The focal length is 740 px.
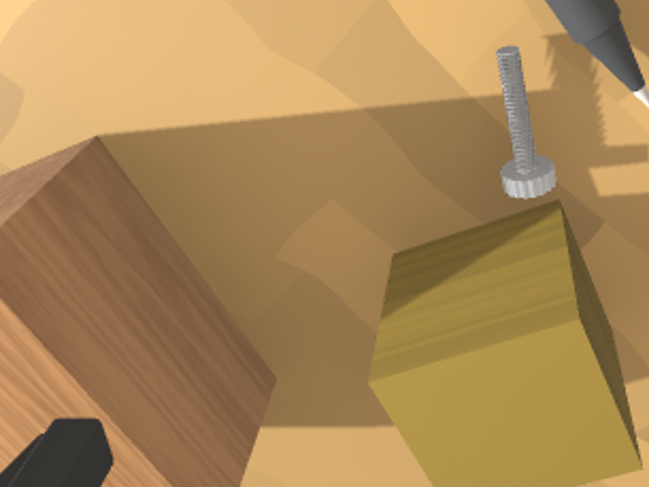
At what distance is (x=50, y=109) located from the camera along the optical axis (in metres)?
0.178

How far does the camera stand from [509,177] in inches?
6.10

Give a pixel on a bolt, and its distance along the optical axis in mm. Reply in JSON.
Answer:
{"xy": [522, 166], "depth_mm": 154}

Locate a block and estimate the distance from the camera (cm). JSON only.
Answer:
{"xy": [35, 345], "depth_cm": 15.0}

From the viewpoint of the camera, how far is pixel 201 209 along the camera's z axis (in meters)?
0.186

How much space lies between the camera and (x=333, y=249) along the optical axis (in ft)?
0.610

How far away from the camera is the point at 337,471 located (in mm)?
231

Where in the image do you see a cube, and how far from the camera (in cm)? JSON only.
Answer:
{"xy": [503, 364], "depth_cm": 14.0}

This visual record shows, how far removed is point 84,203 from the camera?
0.556ft

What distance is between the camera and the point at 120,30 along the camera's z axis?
16.4 cm
